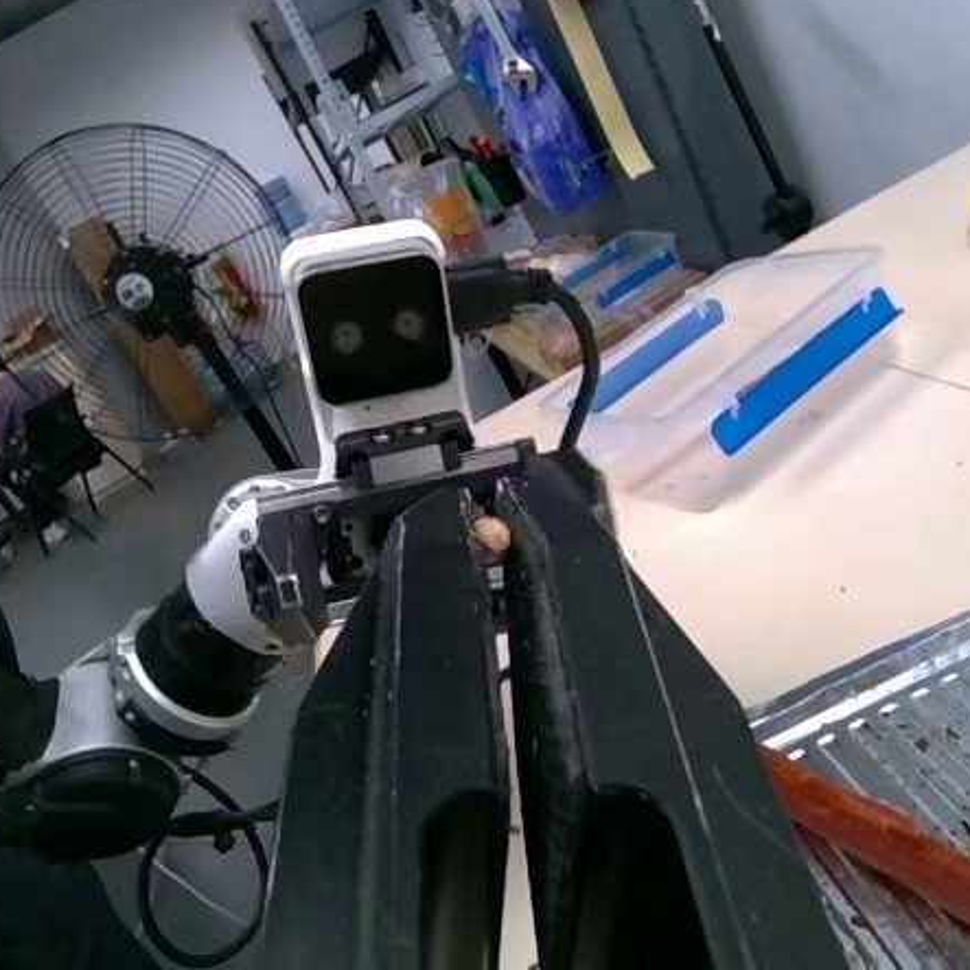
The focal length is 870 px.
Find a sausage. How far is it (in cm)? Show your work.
Location: (874, 833)
Endpoints: (881, 872), (912, 819)
Span in the image = √((912 - 881)² + (872 - 819)²) = 61 px
Physical span ≈ 1.8 cm
Depth = focal length · physical span / span in the image = 870 · 1.8 / 61 = 25.7 cm
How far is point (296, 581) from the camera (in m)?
0.203
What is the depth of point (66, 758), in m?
0.331
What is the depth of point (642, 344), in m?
0.619
